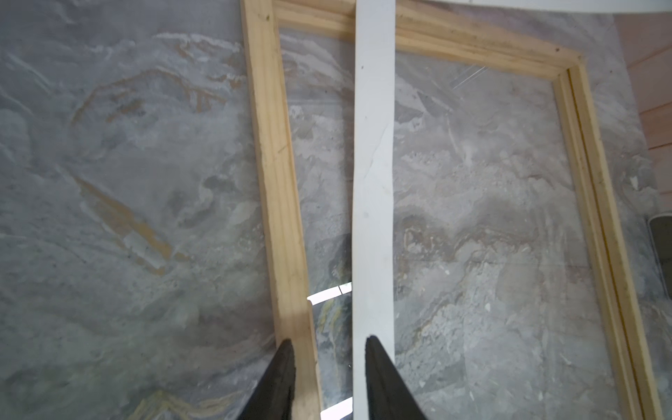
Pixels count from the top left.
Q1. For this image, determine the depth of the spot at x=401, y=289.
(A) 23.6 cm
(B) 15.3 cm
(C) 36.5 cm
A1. B

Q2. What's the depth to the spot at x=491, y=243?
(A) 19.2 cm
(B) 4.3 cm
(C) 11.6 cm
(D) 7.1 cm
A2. A

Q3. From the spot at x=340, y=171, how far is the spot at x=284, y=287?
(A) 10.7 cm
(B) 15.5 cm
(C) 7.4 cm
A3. C

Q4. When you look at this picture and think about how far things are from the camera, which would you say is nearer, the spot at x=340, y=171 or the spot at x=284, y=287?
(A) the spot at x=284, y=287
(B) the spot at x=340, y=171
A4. A

